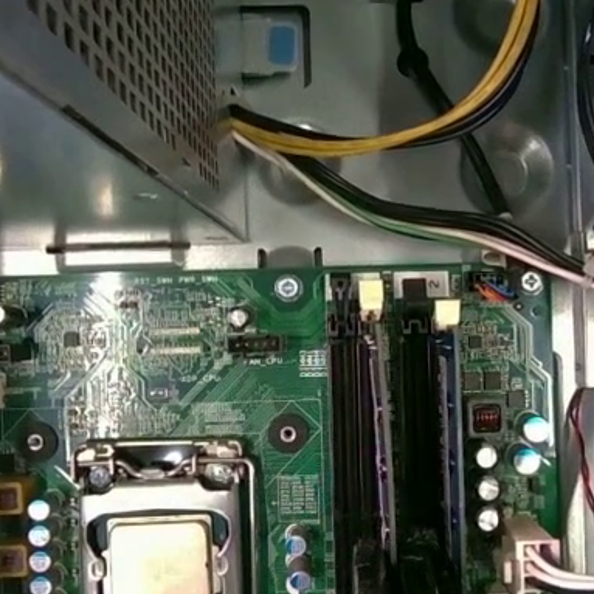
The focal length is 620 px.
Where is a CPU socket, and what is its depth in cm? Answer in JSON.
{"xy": [166, 506], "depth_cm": 17.8}
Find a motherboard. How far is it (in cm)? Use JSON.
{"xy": [118, 459], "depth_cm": 17.9}
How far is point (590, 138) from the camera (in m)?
0.129
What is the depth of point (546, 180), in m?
0.196
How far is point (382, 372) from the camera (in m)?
0.171
